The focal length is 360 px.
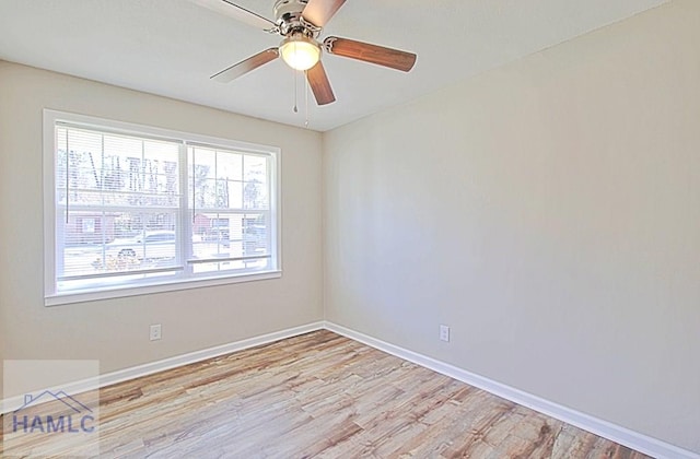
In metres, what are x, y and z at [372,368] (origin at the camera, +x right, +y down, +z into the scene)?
(0.20, 1.21, 3.13)

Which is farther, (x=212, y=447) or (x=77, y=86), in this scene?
(x=77, y=86)

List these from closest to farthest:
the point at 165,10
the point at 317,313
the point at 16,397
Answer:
the point at 165,10 < the point at 16,397 < the point at 317,313

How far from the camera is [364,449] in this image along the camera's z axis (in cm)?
205

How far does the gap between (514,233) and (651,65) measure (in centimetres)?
119

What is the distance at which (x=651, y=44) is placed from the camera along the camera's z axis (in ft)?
6.33

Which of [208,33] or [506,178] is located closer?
[208,33]

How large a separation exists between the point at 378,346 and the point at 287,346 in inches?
36.8

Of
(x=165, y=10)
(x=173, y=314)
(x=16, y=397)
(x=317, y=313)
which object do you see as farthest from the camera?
(x=317, y=313)

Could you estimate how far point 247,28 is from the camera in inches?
81.0

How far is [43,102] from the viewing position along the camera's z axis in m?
2.57

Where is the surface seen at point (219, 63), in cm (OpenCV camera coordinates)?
(-90, -115, 249)

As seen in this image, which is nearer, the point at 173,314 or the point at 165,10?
the point at 165,10

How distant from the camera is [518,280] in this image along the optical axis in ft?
8.30

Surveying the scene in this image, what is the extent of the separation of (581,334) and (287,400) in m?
2.01

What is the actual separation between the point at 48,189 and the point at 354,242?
2.62m

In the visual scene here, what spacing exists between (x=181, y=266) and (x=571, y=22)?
3.43 metres

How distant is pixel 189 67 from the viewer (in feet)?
8.30

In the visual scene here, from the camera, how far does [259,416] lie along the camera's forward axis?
2385 mm

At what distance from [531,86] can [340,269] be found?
2.56 m

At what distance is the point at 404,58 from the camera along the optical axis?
1.74 m

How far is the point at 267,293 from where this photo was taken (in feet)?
12.6

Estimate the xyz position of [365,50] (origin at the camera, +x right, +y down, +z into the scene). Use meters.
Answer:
(0.08, -0.86, 1.73)
